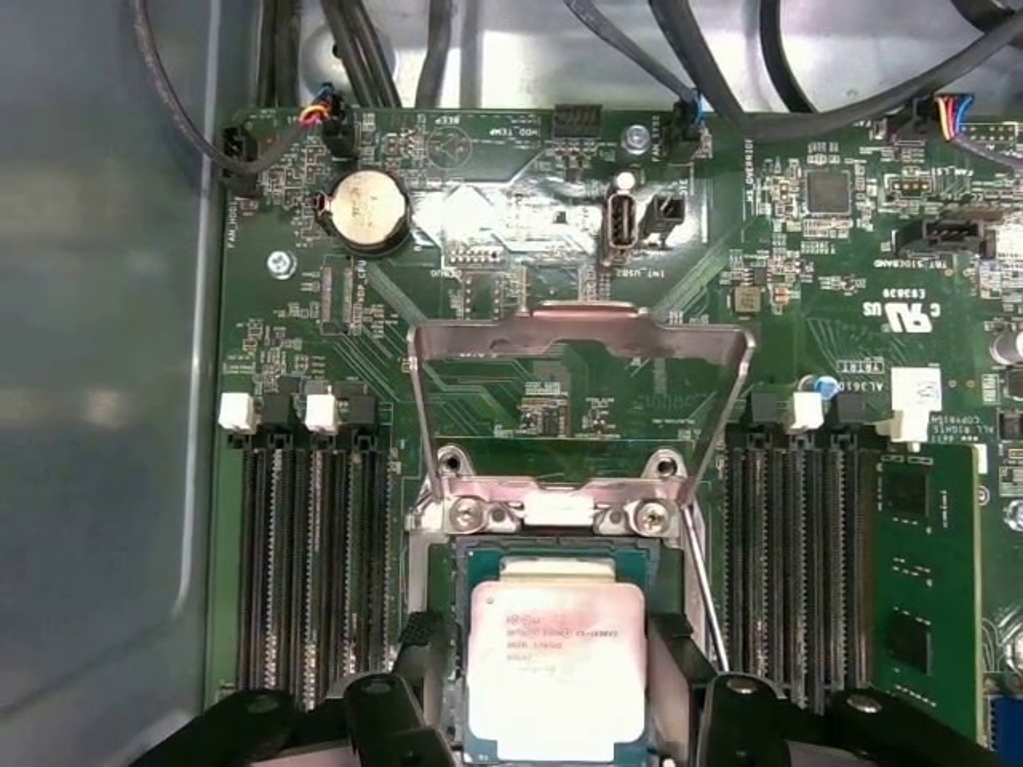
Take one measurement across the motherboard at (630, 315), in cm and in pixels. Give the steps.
Physical size ≈ 12.9 cm
Edge pixels: (616, 602), (640, 112)
Apparent size = √((640 - 616)² + (602 - 112)²) = 491 px
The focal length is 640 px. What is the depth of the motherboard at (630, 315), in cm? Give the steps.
Depth = focal length · physical size / apparent size = 640 · 12.9 / 491 = 16.8 cm
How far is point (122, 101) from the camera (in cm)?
13.0
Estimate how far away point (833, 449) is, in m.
0.16
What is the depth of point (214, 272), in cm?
16.7
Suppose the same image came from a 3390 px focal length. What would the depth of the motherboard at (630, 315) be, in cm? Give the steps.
Depth = focal length · physical size / apparent size = 3390 · 12.9 / 491 = 89.1 cm
